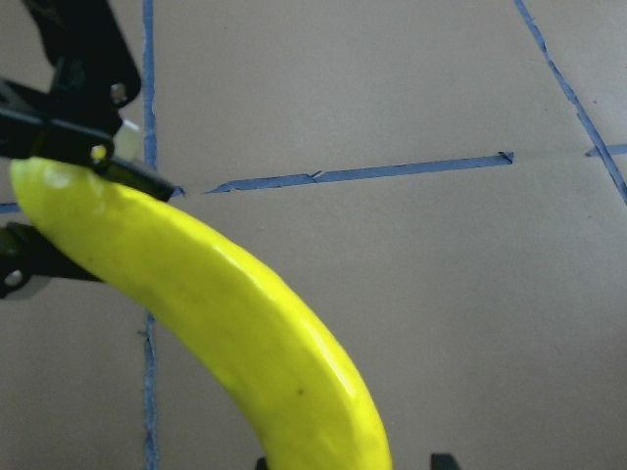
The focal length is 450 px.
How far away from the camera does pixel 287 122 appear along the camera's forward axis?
15.47 inches

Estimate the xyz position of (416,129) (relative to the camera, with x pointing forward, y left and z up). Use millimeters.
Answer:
(401, -90, 92)

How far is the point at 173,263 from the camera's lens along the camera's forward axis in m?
0.138

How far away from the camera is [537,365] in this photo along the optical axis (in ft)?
1.025

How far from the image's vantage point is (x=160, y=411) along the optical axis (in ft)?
0.917

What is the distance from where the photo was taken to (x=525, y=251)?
35.3 centimetres

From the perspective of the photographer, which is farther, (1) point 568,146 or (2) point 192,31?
(2) point 192,31

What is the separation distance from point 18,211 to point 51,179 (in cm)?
23.5

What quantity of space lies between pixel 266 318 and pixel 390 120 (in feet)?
1.013

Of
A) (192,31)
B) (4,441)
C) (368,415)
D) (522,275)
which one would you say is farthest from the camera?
(192,31)

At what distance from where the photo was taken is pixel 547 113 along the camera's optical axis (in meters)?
0.424

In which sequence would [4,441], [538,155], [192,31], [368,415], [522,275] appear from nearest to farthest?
[368,415] < [4,441] < [522,275] < [538,155] < [192,31]

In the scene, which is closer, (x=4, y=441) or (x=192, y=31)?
(x=4, y=441)

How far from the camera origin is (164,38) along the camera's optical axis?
428 mm

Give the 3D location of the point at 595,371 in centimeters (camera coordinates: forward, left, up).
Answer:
(31.4, -19.5, -9.6)

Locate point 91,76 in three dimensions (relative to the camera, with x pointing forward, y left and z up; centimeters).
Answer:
(12.4, 6.1, 4.3)

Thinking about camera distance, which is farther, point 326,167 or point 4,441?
point 326,167

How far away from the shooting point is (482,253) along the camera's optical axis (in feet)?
1.146

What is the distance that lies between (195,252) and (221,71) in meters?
0.320

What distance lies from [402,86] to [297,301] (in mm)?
337

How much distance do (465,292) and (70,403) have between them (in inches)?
10.79

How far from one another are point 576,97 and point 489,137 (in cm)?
11.2

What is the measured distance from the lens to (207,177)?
360mm
